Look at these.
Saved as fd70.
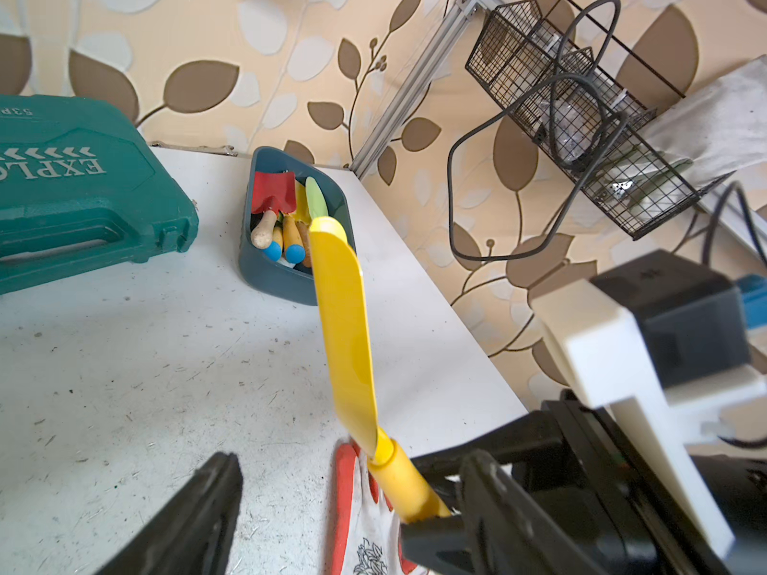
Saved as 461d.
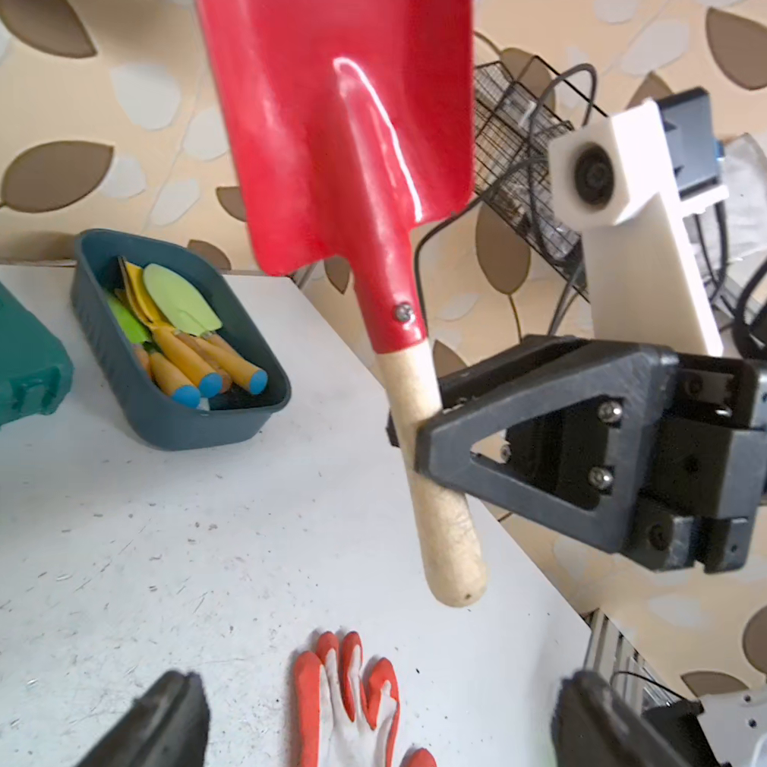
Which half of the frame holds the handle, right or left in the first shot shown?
Left
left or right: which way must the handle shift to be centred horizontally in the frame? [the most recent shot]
Right
